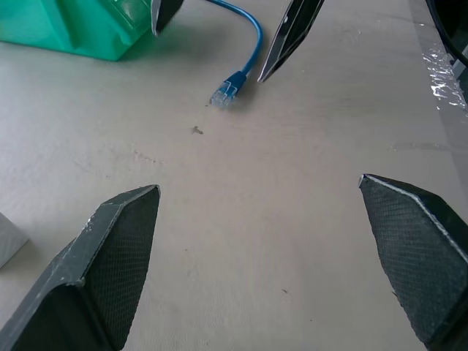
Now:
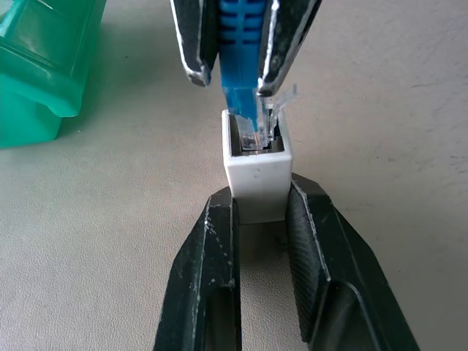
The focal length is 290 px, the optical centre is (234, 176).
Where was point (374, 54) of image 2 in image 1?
[298, 77]
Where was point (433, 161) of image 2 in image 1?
[286, 128]
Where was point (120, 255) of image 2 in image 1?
[113, 118]
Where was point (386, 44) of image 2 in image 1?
[308, 75]
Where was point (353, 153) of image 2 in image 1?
[248, 113]
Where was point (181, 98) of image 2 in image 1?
[181, 68]
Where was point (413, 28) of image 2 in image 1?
[331, 72]
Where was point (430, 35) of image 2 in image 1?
[337, 78]
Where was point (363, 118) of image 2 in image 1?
[266, 102]
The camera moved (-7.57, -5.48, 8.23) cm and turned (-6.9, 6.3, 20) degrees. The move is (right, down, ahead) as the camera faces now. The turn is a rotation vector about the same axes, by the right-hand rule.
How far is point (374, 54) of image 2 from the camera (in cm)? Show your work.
Match in image 1: (298, 77)
Lens distortion: small
Corrected for the turn = (298, 77) rotated by (6.9, -6.3, -20) degrees = (223, 27)
Parallax in x = 223 - 374 = -151 px
Pixels from centre = 223 - 234 = -11 px
Depth = (focal length × move right - pixels from centre × move ahead) / parallax = (290 × (-7.57) - (-11) × 8.23) / (-151) = (-2195.3 - (-90.53)) / (-151) = -2104.77 / (-151) = 13.9 cm
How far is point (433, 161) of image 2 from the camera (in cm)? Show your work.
Match in image 1: (286, 128)
Lens distortion: small
Corrected for the turn = (286, 128) rotated by (6.9, -6.3, -20) degrees = (229, 83)
Parallax in x = 229 - 433 = -204 px
Pixels from centre = 229 - 234 = -5 px
Depth = (focal length × move right - pixels from centre × move ahead) / parallax = (290 × (-7.57) - (-5) × 8.23) / (-204) = (-2195.3 - (-41.15)) / (-204) = -2154.15 / (-204) = 10.6 cm
